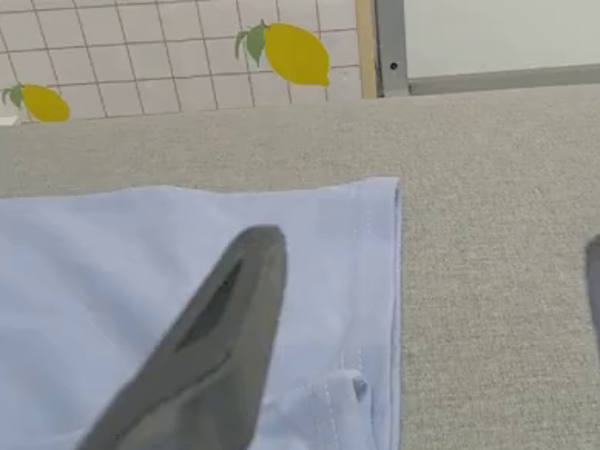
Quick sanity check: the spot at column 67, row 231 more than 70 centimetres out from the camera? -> No.
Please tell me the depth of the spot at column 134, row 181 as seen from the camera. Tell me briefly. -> Looks like 42.7 centimetres.
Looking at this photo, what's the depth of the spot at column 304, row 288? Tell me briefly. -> Close to 32.6 centimetres.
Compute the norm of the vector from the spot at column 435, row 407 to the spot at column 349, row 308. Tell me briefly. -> Looks like 5.9 centimetres.
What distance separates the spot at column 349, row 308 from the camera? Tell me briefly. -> Somewhere near 31.1 centimetres.
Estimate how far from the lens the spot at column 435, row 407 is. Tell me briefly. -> Close to 26.9 centimetres.
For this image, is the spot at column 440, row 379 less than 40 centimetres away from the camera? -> Yes.
